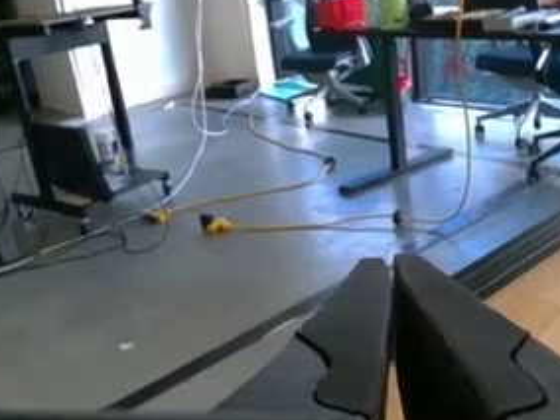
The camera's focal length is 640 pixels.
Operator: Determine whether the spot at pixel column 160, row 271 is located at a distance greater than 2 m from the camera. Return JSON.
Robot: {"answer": true}
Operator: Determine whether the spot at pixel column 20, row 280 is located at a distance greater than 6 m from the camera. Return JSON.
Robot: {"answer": false}
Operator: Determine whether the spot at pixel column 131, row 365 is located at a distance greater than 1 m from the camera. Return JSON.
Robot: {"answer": true}
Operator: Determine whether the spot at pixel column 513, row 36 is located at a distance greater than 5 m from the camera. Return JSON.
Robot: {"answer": false}
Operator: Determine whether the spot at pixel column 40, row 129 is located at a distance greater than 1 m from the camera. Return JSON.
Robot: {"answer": true}
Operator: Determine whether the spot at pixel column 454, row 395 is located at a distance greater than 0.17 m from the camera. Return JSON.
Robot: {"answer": false}
